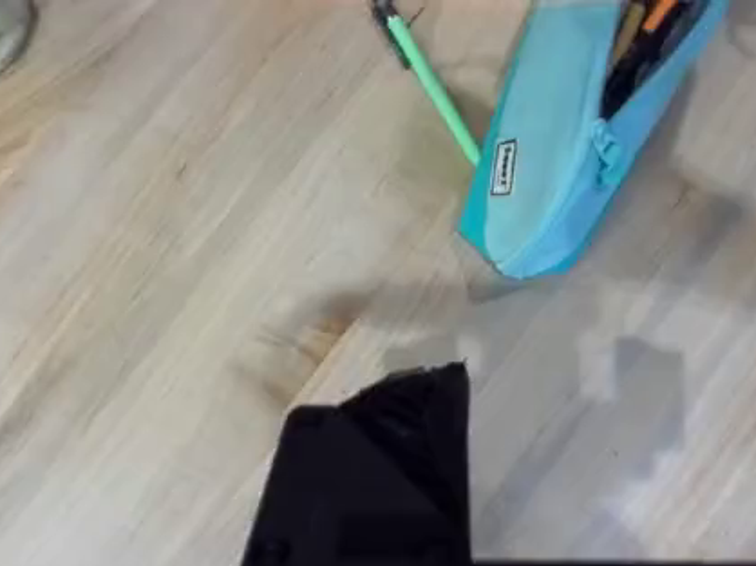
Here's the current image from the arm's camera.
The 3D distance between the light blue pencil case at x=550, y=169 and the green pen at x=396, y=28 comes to 154mm.
